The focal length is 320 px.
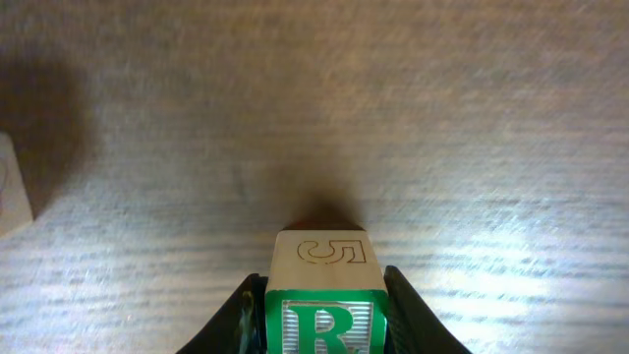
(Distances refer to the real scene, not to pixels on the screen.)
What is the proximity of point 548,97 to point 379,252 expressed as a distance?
71 millimetres

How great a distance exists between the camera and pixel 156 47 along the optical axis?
0.301 ft

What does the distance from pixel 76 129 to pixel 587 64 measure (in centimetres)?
15.6

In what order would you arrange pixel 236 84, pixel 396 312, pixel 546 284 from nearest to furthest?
pixel 396 312, pixel 236 84, pixel 546 284

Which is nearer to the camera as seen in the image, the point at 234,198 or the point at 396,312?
the point at 396,312

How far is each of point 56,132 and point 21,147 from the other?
1.3 cm

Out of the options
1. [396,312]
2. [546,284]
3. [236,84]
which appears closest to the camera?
[396,312]

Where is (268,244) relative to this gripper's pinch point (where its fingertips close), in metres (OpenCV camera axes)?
(-0.015, -0.011, 0.015)

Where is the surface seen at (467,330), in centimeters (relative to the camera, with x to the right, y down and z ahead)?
(5.8, 5.8, 12.0)

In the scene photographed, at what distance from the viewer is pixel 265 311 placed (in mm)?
72

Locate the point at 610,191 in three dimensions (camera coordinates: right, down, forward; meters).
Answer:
(0.097, 0.005, 0.104)

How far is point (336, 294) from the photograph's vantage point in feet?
0.26

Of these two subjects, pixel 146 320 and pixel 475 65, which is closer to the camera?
pixel 475 65

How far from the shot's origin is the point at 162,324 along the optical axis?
11.9cm

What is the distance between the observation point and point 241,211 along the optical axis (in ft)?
0.35

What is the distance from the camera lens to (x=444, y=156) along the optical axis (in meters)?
0.10

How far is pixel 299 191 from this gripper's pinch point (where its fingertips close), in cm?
3.1

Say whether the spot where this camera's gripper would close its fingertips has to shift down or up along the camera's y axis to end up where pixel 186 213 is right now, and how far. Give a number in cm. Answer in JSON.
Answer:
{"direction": "up", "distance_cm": 2.2}

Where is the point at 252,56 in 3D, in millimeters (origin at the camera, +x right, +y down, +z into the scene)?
(-18, -35, 92)

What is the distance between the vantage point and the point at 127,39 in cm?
9.1

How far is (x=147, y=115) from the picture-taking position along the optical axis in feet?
0.32

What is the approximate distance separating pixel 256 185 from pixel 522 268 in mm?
98

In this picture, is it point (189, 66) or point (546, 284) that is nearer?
point (189, 66)

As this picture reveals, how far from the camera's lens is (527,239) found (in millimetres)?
109

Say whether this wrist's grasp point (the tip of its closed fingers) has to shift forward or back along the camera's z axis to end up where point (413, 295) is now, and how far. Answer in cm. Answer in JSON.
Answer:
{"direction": "back", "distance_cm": 2.0}

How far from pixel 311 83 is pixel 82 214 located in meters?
0.09
